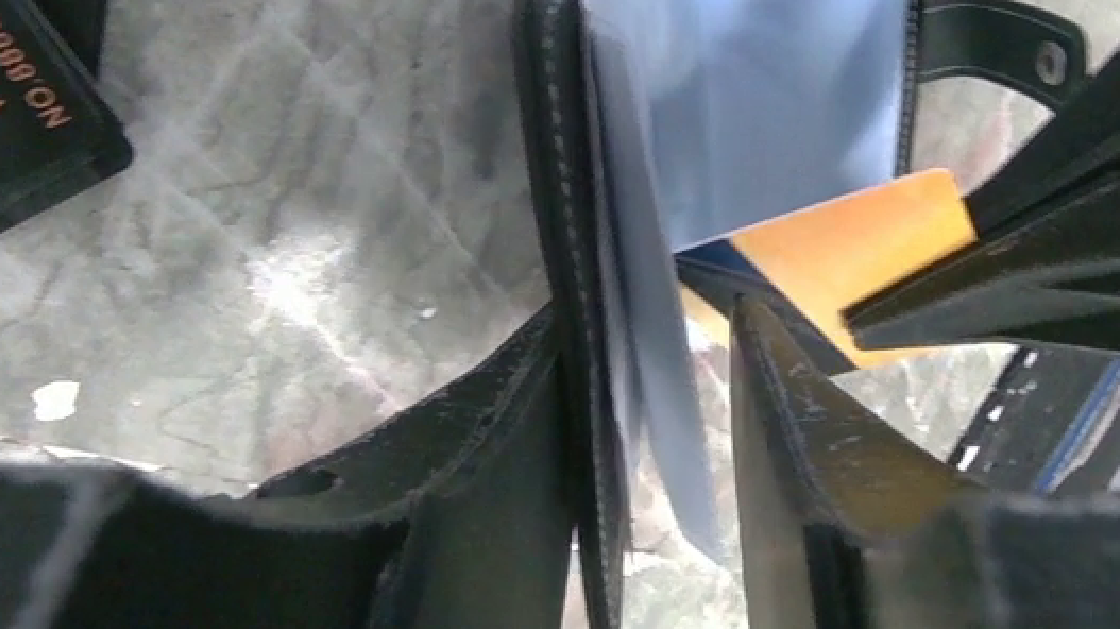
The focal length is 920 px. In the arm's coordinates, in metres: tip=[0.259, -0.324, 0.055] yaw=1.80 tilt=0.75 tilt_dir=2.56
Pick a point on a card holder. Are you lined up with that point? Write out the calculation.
Card holder: pixel (727, 52)
Spot straight below the gripper: (659, 312)
Error right in the image ≈ 0.044 m
Error up in the image ≈ 0.029 m
Image right, in the arm's axes = (cos(yaw), sin(yaw)) = (cos(1.80), sin(1.80)) = (-0.227, 0.974)
Image up, in the arm's axes = (-sin(yaw), cos(yaw)) = (-0.974, -0.227)
Move = error right × image right + error up × image up = 0.044 × (-0.227, 0.974) + 0.029 × (-0.974, -0.227) = (-0.038, 0.036) m
Target = tip + move = (0.259, -0.324) + (-0.038, 0.036) = (0.221, -0.288) m
Length of the move = √((-0.038)² + 0.036²) = 0.052 m
Lined up (within 0.02 m)? 0.052 ≥ 0.02, so no
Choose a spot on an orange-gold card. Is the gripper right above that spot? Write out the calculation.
Orange-gold card: pixel (834, 251)
Spot straight below the gripper: (659, 312)
Error right in the image ≈ 0.029 m
Error up in the image ≈ 0.007 m
Image right, in the arm's axes = (cos(yaw), sin(yaw)) = (cos(1.80), sin(1.80)) = (-0.227, 0.974)
Image up, in the arm's axes = (-sin(yaw), cos(yaw)) = (-0.974, -0.227)
Move = error right × image right + error up × image up = 0.029 × (-0.227, 0.974) + 0.007 × (-0.974, -0.227) = (-0.013, 0.027) m
Target = tip + move = (0.259, -0.324) + (-0.013, 0.027) = (0.246, -0.297) m
Length of the move = √((-0.013)² + 0.027²) = 0.030 m
Lined up (within 0.02 m)? 0.030 ≥ 0.02, so no
